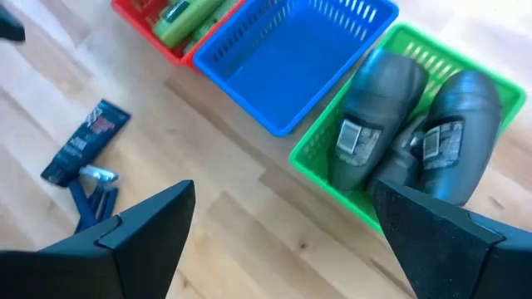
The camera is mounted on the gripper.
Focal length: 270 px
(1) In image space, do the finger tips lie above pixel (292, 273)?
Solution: Yes.
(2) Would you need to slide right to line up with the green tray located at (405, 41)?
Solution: Yes.
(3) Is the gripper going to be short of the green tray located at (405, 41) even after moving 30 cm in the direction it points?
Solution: No.
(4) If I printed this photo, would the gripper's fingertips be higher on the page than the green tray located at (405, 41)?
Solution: No.
